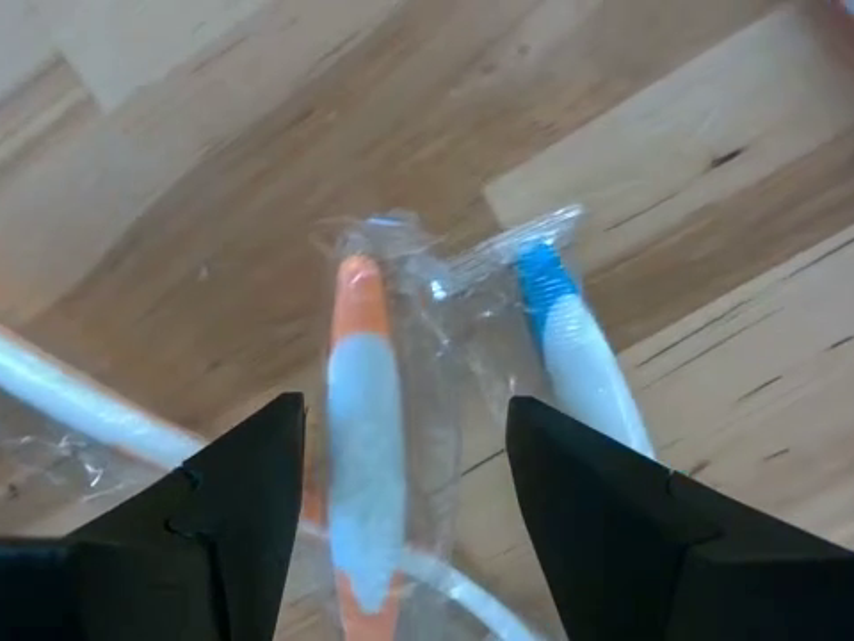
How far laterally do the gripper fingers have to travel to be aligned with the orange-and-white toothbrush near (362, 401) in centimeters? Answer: Left: 0.8 centimeters.
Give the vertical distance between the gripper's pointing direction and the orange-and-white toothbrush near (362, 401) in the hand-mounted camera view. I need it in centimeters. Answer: Up: 0.5 centimeters.
